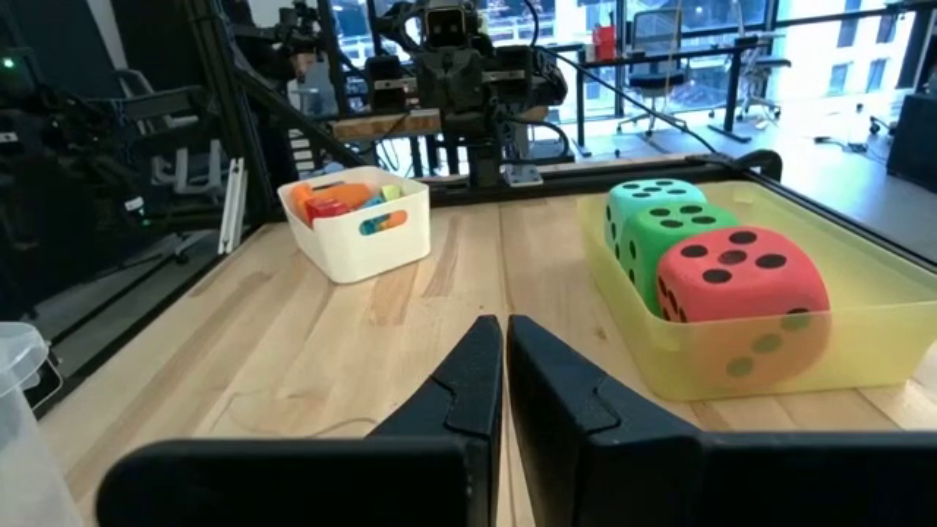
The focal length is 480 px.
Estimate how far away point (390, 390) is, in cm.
35.8
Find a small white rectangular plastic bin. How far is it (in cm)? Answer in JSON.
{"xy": [353, 256], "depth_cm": 51.3}
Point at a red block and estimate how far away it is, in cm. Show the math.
Position in the image: (737, 273)
Edge pixels: (723, 229), (769, 383)
Apparent size = √((769 - 723)² + (383 - 229)²) = 161 px
Real size ≈ 10.4 cm
Distance from the camera = focal length · real size / apparent size = 480 · 10.4 / 161 = 31.0 cm
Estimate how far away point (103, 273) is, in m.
2.834
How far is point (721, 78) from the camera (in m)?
4.172
